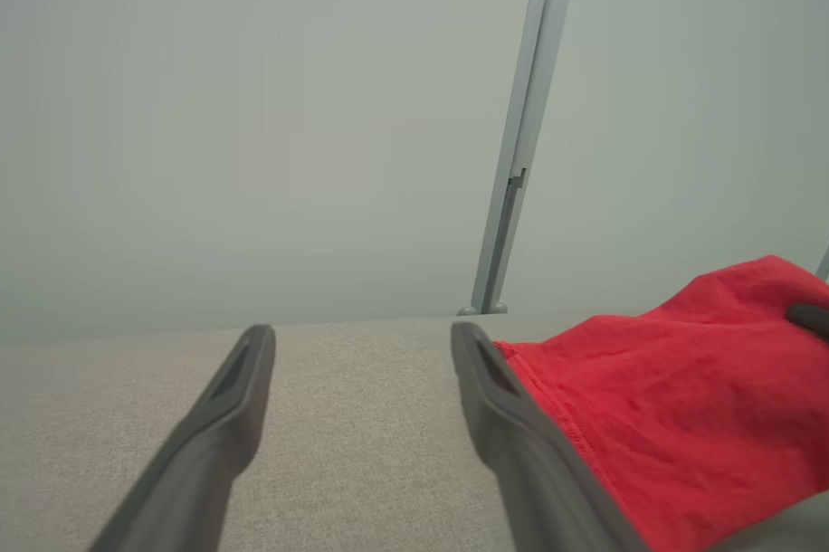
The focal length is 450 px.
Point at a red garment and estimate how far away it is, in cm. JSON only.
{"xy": [725, 417], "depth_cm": 24.9}
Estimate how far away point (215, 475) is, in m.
0.07
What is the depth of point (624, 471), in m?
0.25
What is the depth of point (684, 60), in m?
0.79
